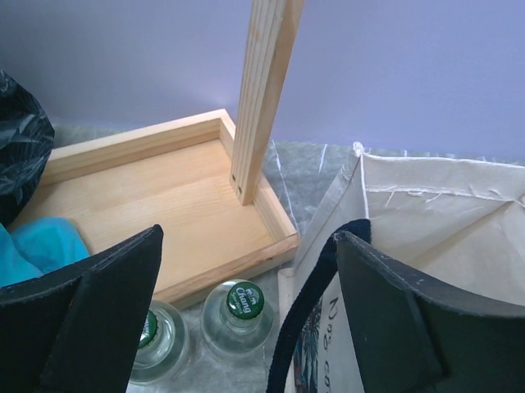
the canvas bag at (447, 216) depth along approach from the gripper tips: 0.07 meters
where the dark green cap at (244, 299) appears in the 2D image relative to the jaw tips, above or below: below
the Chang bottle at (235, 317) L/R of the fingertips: left
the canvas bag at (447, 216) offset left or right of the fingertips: right: 0.15 meters
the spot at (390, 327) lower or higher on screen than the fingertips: lower
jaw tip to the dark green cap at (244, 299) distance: 0.09 meters
